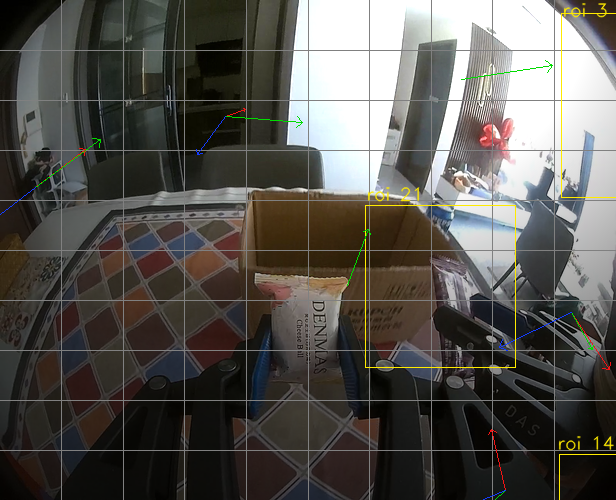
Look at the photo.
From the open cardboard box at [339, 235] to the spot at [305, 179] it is 0.387 metres.
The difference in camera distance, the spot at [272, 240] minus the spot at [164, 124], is -0.799 metres.
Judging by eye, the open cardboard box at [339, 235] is 0.344 metres from the camera.
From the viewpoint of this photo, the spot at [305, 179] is 0.670 metres away.
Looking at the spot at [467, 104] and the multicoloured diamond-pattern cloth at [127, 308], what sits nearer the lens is the multicoloured diamond-pattern cloth at [127, 308].
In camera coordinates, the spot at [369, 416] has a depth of 0.070 metres.
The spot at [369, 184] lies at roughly 1.456 metres from the camera.
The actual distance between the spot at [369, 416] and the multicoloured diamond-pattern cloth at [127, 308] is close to 0.393 metres.
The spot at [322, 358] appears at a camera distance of 0.106 metres.
